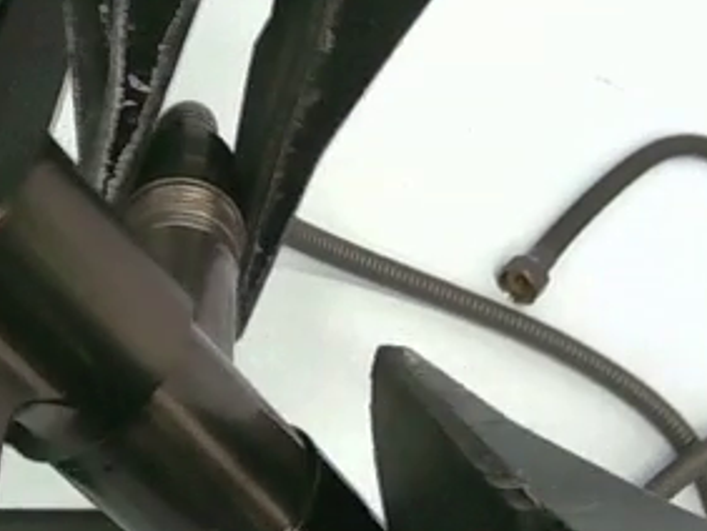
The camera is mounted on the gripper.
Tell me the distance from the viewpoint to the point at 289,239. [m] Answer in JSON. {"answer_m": 0.465}
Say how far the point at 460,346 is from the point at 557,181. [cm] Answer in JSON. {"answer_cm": 13.0}
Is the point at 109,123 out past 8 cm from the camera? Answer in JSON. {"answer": true}
